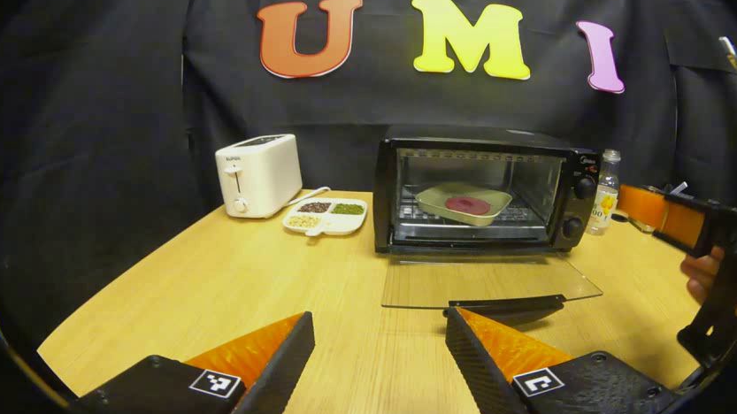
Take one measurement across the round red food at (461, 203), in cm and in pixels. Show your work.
Real span ~ 7.4 cm
Opposite edges: (446, 200), (489, 209)
Apparent span = sqrt((489 - 446)**2 + (209 - 200)**2) = 44 px
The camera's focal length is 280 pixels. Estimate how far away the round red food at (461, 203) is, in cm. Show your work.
Depth = focal length * real span / apparent span = 280 * 7.4 / 44 = 47.1 cm
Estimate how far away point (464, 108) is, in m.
0.69
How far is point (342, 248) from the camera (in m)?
0.44
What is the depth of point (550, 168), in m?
0.38
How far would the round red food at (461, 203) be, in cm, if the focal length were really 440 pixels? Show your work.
Depth = focal length * real span / apparent span = 440 * 7.4 / 44 = 74.0 cm
